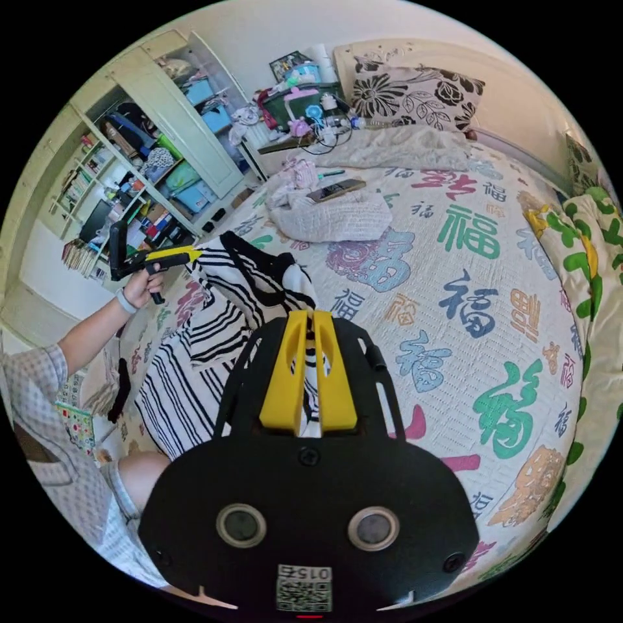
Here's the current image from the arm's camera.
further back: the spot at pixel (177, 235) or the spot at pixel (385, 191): spot at pixel (177, 235)
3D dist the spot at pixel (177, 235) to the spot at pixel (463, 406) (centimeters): 227.5
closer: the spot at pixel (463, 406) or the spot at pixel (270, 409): spot at pixel (270, 409)
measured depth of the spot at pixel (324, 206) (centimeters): 34.7
